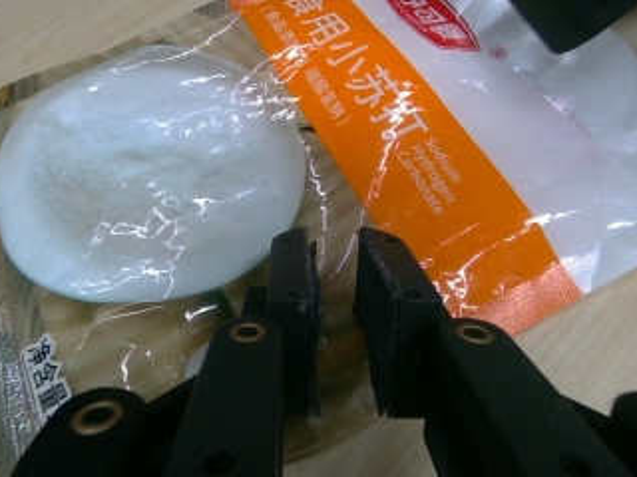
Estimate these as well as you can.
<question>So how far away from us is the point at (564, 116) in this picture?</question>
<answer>5.5 inches.</answer>
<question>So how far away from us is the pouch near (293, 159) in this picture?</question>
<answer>4.4 inches.</answer>
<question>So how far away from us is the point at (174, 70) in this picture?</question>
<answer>4.9 inches.</answer>
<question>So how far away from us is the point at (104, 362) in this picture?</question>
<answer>3.4 inches.</answer>
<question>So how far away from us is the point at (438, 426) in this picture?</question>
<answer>2.7 inches.</answer>
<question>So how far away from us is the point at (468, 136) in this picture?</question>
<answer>5.0 inches.</answer>
